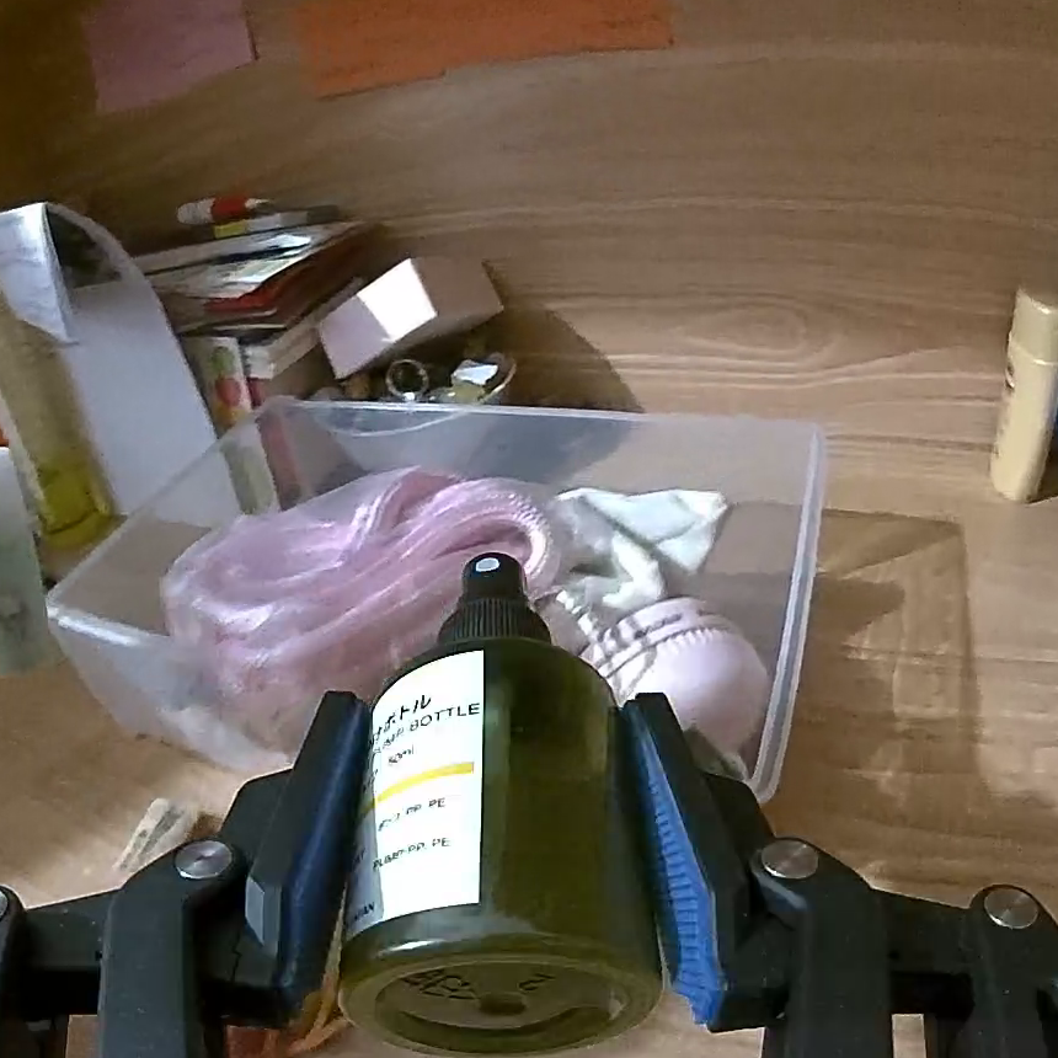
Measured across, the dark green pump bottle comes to 1.3in.
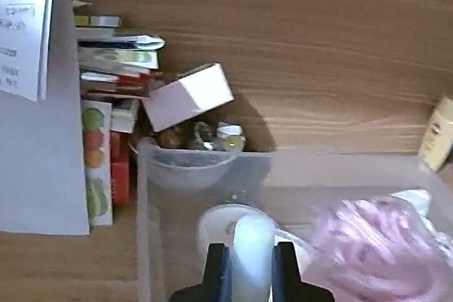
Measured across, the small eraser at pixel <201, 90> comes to 1.4in.
